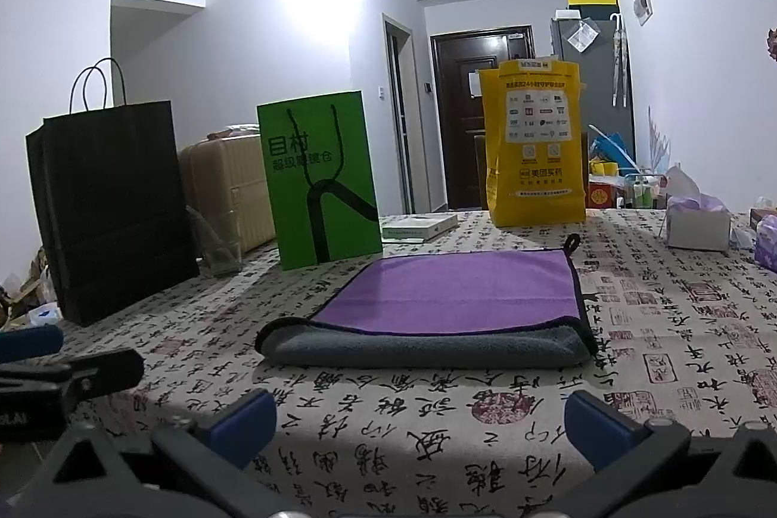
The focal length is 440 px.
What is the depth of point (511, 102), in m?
0.707
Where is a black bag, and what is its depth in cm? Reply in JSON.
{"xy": [104, 170], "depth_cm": 52.9}
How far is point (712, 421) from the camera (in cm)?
23.3
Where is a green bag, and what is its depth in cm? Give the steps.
Pixel: (316, 154)
Endpoints: (268, 187), (371, 172)
Apparent size = √((371 - 268)² + (187 - 172)²) = 104 px
True size ≈ 16.4 cm
Depth = focal length · true size / apparent size = 440 · 16.4 / 104 = 69.4 cm
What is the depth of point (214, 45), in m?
2.978
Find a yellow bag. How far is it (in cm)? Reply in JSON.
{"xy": [531, 99], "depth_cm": 69.2}
